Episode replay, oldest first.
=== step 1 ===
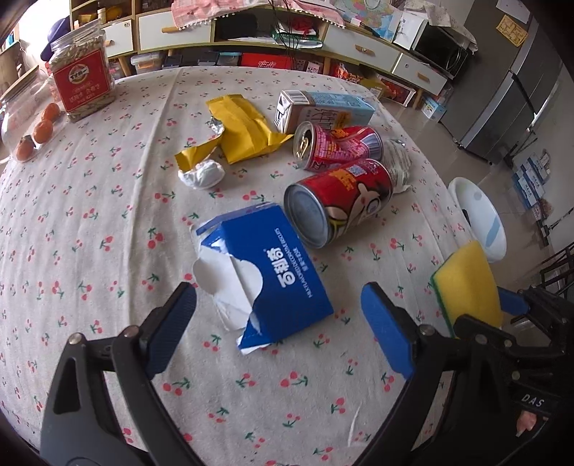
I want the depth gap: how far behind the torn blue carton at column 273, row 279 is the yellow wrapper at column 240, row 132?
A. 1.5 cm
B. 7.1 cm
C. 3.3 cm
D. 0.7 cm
B
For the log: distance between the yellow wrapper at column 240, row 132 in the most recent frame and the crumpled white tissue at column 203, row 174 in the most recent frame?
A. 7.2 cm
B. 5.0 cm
A
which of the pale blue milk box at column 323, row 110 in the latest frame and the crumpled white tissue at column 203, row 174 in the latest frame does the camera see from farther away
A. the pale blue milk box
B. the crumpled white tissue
A
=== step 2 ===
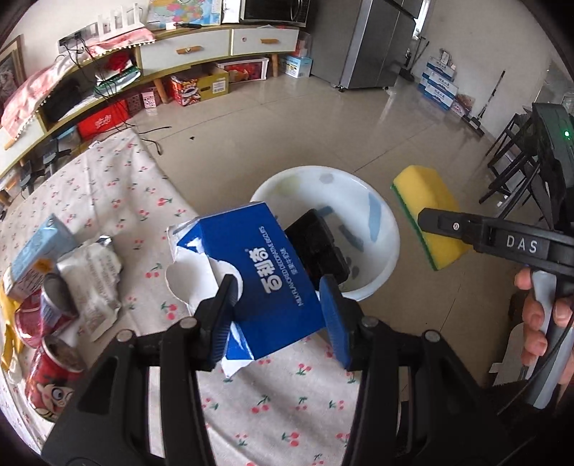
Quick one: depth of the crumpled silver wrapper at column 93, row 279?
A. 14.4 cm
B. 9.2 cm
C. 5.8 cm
A
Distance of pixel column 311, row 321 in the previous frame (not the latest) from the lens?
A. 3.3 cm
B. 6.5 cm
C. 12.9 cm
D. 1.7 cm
C
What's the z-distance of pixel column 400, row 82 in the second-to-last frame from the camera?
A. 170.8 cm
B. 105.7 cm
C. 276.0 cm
B
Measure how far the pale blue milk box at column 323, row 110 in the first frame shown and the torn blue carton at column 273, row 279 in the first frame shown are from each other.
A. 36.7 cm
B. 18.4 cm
B
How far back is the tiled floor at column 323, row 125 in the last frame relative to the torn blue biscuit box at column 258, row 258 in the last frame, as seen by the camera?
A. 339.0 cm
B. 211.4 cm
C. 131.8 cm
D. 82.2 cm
D
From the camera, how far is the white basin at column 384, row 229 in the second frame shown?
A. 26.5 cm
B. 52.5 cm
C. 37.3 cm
A
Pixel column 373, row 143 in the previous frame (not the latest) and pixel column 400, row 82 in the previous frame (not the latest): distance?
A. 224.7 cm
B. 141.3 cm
B
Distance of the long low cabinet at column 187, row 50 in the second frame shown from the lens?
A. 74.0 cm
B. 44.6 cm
A
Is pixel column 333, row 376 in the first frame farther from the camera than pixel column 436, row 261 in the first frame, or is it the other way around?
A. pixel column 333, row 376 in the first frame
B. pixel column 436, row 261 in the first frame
B
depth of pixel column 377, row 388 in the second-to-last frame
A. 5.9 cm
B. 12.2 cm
B
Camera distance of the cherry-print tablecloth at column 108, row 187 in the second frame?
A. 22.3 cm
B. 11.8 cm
A
